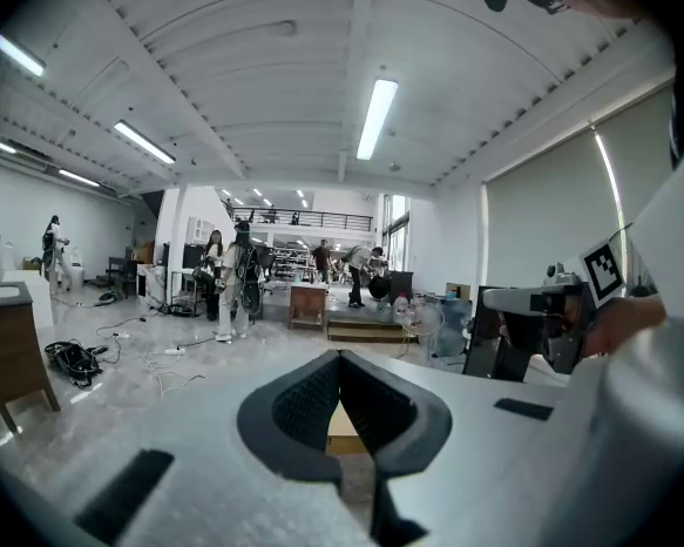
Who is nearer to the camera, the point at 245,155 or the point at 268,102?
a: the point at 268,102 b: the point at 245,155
a
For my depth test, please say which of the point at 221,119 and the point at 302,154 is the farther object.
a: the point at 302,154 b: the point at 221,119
a
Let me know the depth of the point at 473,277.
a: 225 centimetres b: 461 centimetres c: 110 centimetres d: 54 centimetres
a
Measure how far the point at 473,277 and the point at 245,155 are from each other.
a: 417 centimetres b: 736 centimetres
a
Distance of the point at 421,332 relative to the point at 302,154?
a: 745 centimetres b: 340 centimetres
b
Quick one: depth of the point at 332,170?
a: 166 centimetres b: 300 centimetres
b
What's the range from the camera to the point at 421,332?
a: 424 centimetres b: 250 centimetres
b
